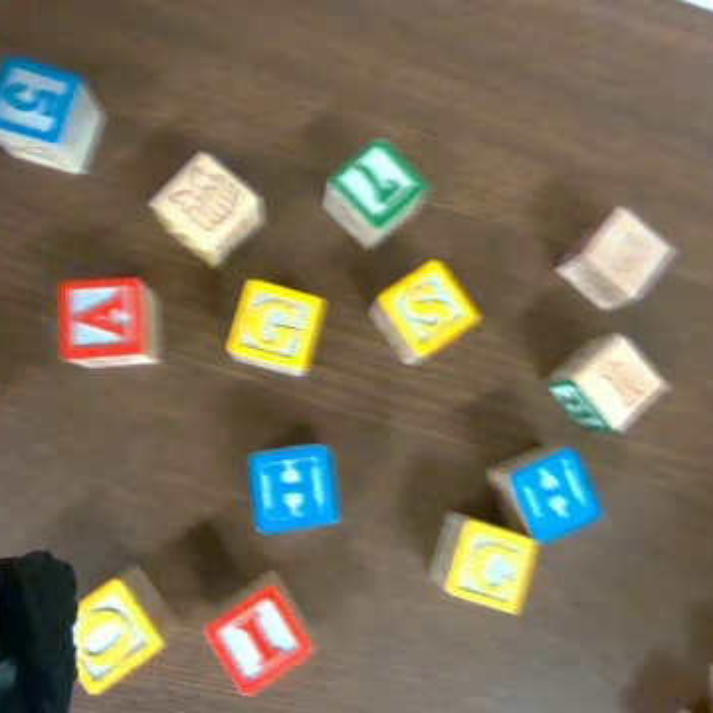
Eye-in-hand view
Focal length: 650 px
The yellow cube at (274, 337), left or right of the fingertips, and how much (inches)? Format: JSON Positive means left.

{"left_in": 2}

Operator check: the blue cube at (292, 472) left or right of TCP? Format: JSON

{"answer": "left"}

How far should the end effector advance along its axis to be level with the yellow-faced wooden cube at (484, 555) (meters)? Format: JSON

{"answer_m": 0.12}

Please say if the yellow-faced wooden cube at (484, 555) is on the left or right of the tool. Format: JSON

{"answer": "right"}

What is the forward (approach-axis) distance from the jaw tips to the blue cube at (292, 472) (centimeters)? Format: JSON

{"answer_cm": 13}

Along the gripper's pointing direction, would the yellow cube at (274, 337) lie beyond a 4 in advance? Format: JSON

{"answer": true}

